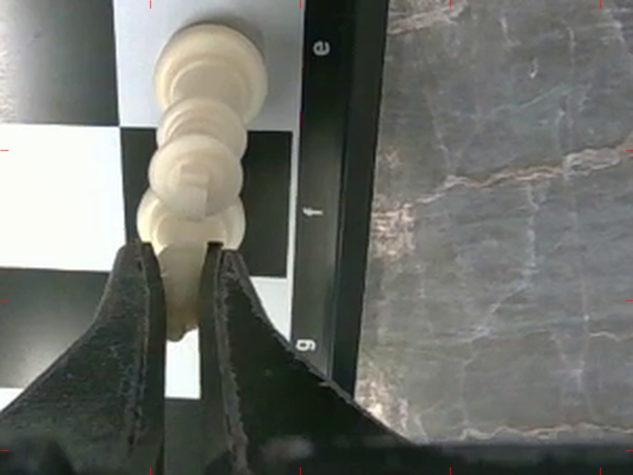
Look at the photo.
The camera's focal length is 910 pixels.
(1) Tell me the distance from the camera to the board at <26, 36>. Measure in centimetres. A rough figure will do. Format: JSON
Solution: {"estimate_cm": 15}
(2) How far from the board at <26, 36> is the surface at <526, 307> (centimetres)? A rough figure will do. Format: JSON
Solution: {"estimate_cm": 12}
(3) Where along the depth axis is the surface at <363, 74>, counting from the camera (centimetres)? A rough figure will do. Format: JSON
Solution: {"estimate_cm": 16}
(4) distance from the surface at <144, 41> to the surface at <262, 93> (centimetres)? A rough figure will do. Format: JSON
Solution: {"estimate_cm": 2}
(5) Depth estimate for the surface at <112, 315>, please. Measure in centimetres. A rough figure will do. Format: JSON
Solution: {"estimate_cm": 11}
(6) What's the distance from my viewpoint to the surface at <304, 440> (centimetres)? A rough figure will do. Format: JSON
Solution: {"estimate_cm": 8}
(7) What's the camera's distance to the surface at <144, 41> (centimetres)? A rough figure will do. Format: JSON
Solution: {"estimate_cm": 15}
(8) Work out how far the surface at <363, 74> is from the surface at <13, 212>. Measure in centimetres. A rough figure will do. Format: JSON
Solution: {"estimate_cm": 7}
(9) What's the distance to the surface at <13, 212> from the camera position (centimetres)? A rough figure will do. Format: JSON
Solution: {"estimate_cm": 17}
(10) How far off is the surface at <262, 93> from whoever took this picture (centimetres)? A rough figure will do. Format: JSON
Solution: {"estimate_cm": 15}
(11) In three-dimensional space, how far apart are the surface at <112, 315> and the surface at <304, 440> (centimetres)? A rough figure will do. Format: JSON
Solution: {"estimate_cm": 4}
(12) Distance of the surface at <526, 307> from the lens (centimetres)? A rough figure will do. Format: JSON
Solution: {"estimate_cm": 21}
